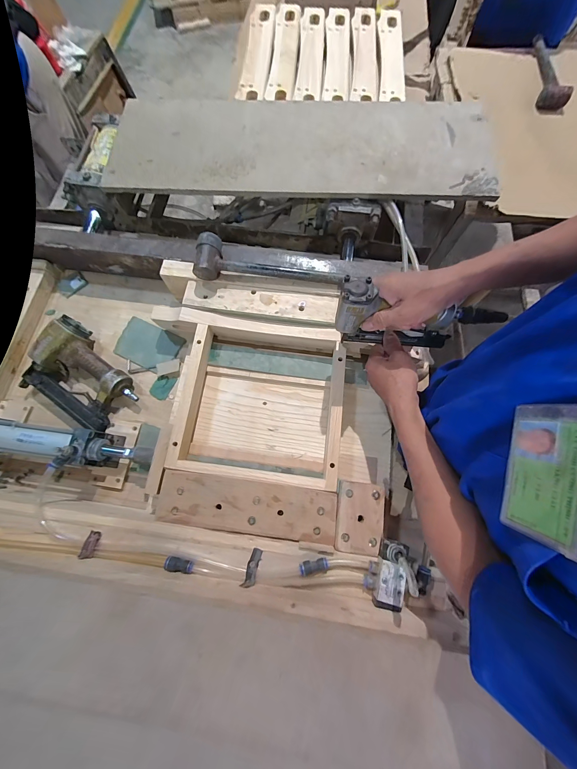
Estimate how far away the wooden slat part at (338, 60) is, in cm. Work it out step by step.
Endpoints: (340, 8), (335, 101)
Actual span ≈ 25.8 cm
Apparent span = √((340 − 335)² + (101 − 8)²) = 93 px
Focal length ≈ 280 px
Distance = focal length × actual span / apparent span = 280 × 25.8 / 93 = 77.7 cm
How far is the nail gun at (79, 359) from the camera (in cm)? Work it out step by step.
Endpoints: (37, 337), (137, 401)
Actual span ≈ 23.0 cm
Apparent span = √((137 − 37)² + (401 − 337)²) = 119 px
Distance = focal length × actual span / apparent span = 280 × 23.0 / 119 = 54.1 cm
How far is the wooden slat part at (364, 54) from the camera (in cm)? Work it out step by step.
Endpoints: (366, 8), (364, 101)
Actual span ≈ 25.6 cm
Apparent span = √((366 − 364)² + (101 − 8)²) = 93 px
Distance = focal length × actual span / apparent span = 280 × 25.6 / 93 = 77.1 cm
